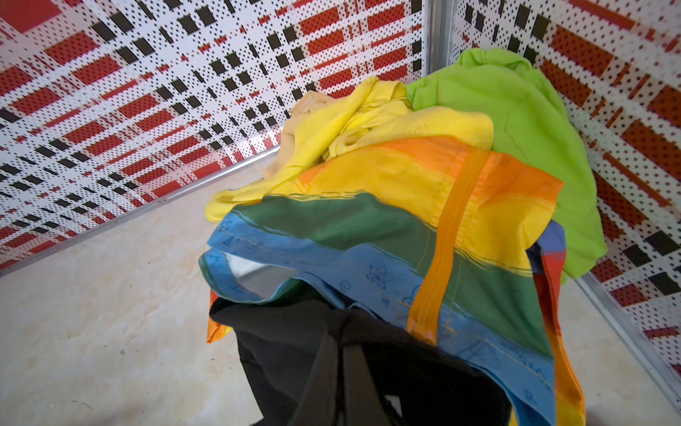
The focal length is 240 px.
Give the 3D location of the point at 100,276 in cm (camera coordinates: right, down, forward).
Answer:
(-49.4, 12.1, 50.4)

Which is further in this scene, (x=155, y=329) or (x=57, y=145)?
(x=57, y=145)

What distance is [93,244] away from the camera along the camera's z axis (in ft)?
1.82

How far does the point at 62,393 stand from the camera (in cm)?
40.3

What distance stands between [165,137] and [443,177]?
0.56 m

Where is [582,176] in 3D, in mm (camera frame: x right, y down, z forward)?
(244, -35, 239)

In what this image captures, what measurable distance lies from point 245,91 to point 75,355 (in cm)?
53.5

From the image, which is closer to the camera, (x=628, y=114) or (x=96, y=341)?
(x=628, y=114)

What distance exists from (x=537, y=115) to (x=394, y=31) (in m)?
0.30

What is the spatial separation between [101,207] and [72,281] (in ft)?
0.55

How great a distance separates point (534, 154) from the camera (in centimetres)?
25.9

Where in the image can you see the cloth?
(293, 352)

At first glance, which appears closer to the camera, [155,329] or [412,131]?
[412,131]

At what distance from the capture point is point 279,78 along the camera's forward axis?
46.8 cm

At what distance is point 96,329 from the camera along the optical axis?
1.458 ft

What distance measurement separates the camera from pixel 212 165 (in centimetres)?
58.7

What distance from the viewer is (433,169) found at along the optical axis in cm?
20.4

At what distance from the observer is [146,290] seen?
454 millimetres

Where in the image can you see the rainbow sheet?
[366,228]
